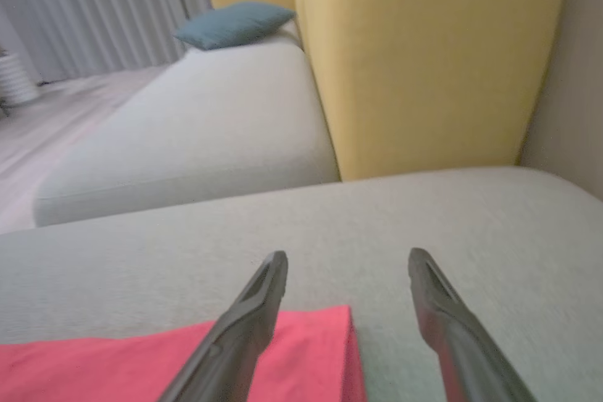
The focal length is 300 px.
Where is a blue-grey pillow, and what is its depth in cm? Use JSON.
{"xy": [232, 26], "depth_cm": 132.3}
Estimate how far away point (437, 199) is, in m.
0.347
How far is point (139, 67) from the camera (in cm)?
306.9
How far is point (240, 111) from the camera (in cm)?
64.9
